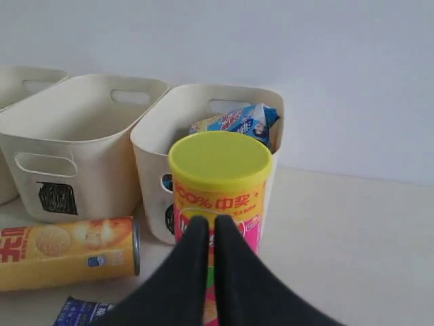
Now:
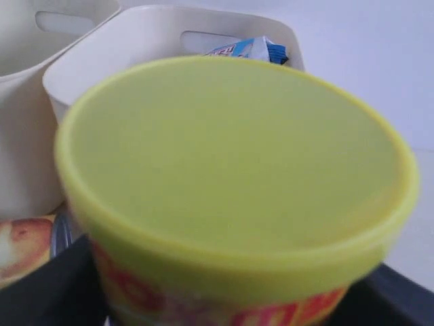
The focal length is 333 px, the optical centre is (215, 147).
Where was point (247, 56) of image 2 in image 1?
[250, 116]
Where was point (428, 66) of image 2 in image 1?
[385, 118]
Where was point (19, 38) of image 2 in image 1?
[98, 107]
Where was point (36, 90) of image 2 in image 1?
[124, 144]
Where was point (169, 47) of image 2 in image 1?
[200, 110]
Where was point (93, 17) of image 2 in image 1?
[149, 92]
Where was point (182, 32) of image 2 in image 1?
[209, 100]
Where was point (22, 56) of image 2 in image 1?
[100, 119]
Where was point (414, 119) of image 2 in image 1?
[383, 157]
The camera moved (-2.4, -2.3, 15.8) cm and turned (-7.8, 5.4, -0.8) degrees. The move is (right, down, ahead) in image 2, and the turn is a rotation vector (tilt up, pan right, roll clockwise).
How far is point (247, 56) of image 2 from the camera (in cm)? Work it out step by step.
Match in image 1: (250, 116)
Lens distortion: small
Without the rotation = (250, 116) rotated by (7.8, -5.4, 0.8) degrees = (220, 70)
Shift in x = 220 - 247 = -27 px
Pixels from centre = 220 - 215 = 5 px
Depth = (focal length * move right - pixels from centre * move ahead) / shift = (333 * (-2.4) - 5 * 15.8) / (-27) = (-799.2 - 79) / (-27) = -878.2 / (-27) = 32.5 cm
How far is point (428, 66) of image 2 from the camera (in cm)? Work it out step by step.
Match in image 1: (385, 118)
Lens distortion: small
Without the rotation = (385, 118) rotated by (7.8, -5.4, 0.8) degrees = (351, 76)
Shift in x = 351 - 428 = -77 px
Pixels from centre = 351 - 215 = 136 px
Depth = (focal length * move right - pixels from centre * move ahead) / shift = (333 * (-2.4) - 136 * 15.8) / (-77) = (-799.2 - 2148.8) / (-77) = -2948 / (-77) = 38.3 cm
